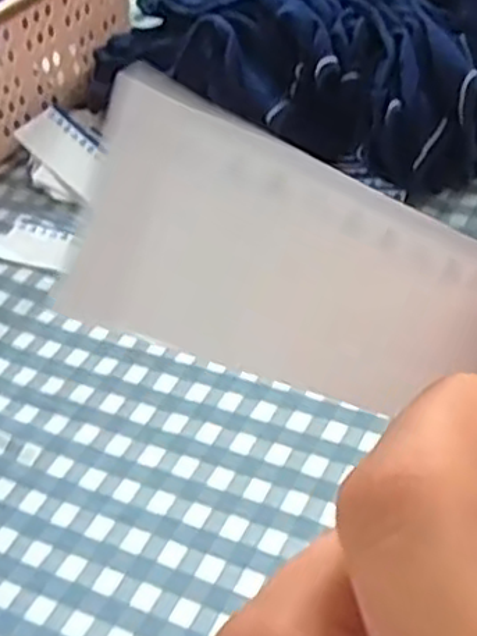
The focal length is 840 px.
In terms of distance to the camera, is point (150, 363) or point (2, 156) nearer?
point (150, 363)

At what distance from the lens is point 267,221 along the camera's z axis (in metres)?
0.127

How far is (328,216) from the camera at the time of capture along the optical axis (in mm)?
132

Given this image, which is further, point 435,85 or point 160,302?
point 435,85

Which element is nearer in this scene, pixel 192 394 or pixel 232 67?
pixel 192 394

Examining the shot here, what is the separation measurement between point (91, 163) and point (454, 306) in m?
0.434

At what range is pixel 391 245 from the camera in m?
0.139

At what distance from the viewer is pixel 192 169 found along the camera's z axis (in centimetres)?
12.1

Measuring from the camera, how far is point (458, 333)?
14.9 centimetres

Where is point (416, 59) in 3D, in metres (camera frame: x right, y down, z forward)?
(0.093, -0.135, 0.436)

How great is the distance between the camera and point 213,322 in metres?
0.124

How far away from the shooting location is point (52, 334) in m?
0.466

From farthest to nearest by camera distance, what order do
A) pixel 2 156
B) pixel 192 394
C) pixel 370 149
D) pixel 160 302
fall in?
pixel 2 156, pixel 370 149, pixel 192 394, pixel 160 302

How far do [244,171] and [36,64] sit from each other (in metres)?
0.489

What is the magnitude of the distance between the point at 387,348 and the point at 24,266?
40.0cm

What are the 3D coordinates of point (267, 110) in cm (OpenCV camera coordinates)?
(1.7, -11.5, 47.2)

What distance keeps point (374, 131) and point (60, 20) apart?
9.34 inches

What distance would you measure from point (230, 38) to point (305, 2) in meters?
0.047

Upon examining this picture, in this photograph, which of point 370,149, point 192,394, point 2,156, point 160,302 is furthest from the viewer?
point 2,156

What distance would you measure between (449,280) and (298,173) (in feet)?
0.122

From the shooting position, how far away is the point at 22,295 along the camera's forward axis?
494 millimetres

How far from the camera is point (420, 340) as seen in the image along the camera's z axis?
0.146m

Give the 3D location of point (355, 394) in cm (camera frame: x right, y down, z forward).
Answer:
(2.0, 1.3, 13.8)
